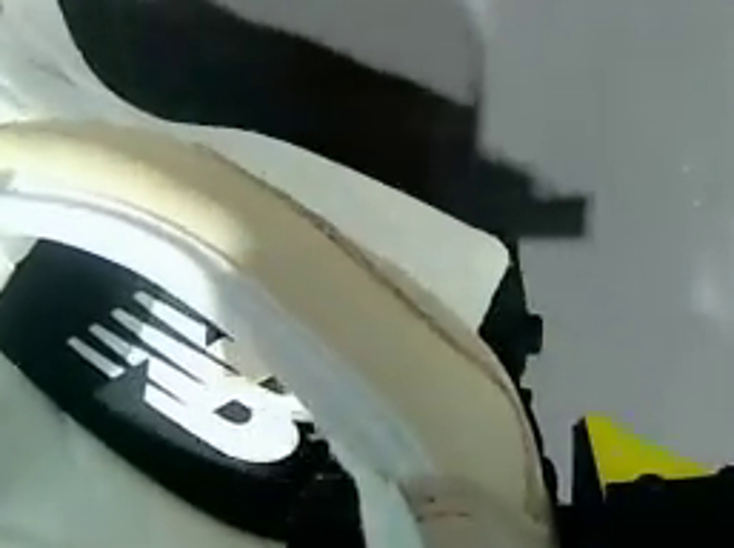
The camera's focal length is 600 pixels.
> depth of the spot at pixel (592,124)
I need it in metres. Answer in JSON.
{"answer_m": 0.199}
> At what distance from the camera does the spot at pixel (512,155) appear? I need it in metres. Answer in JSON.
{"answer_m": 0.207}
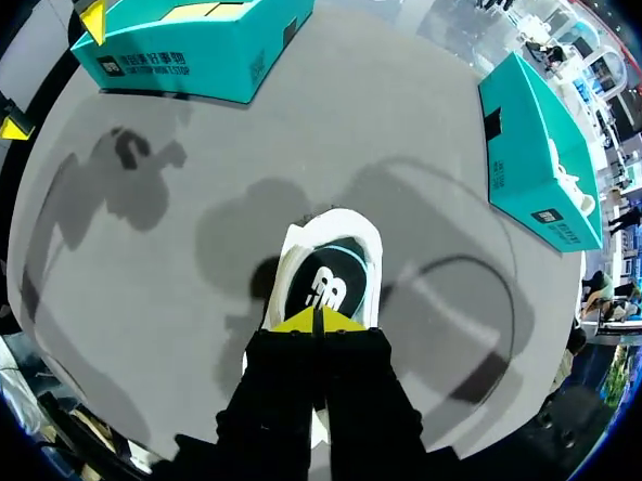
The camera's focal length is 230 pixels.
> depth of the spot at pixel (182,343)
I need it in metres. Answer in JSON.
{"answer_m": 0.222}
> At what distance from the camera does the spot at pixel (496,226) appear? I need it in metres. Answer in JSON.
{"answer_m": 0.304}
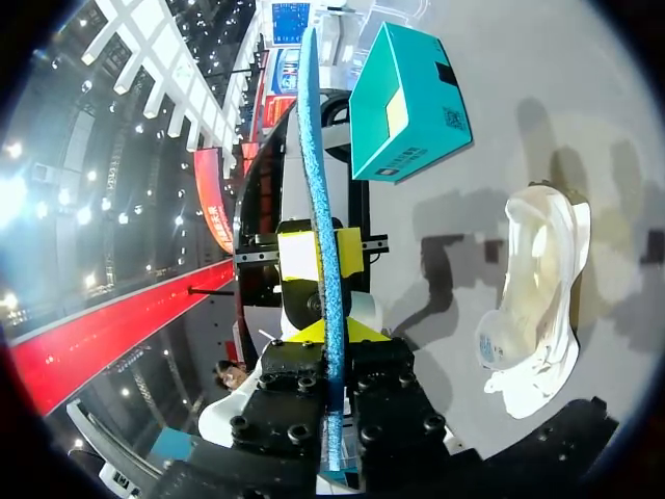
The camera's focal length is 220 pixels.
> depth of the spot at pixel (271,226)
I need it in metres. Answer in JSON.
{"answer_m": 2.611}
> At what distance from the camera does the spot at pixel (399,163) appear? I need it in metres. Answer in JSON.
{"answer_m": 0.483}
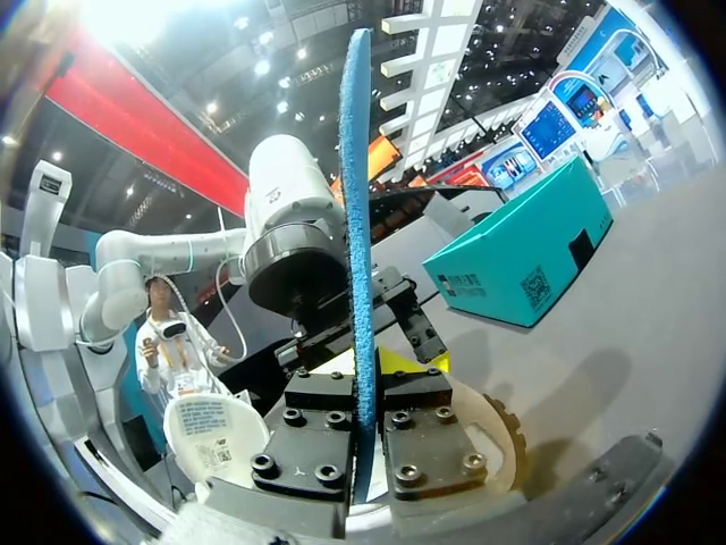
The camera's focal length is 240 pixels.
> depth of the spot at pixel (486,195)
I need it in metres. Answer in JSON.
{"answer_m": 2.625}
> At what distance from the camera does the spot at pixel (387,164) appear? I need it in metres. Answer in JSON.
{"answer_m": 6.809}
